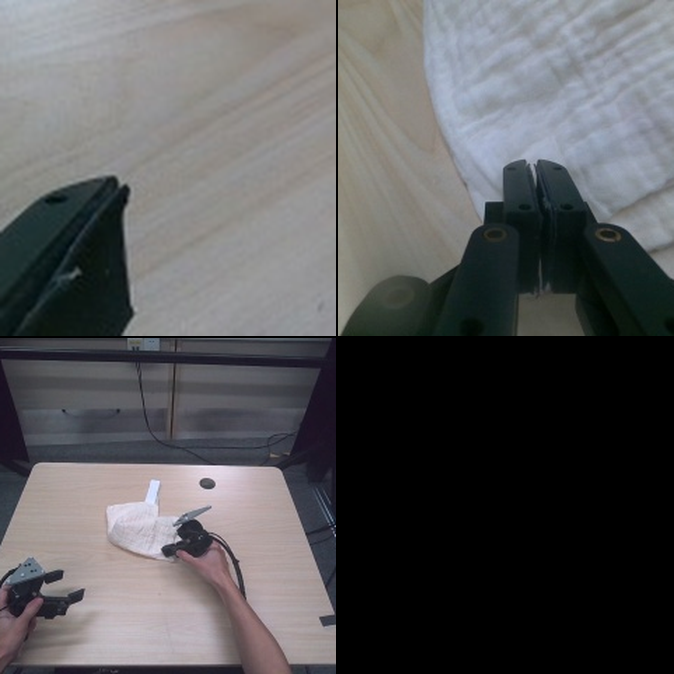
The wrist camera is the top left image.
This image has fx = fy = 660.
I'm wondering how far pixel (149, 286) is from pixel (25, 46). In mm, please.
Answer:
86 millimetres
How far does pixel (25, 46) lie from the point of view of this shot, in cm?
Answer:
19.8 centimetres
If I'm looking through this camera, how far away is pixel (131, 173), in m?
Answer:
0.170 metres
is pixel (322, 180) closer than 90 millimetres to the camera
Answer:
no
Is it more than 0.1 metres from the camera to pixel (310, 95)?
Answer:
yes
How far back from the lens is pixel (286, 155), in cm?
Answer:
17.4 centimetres
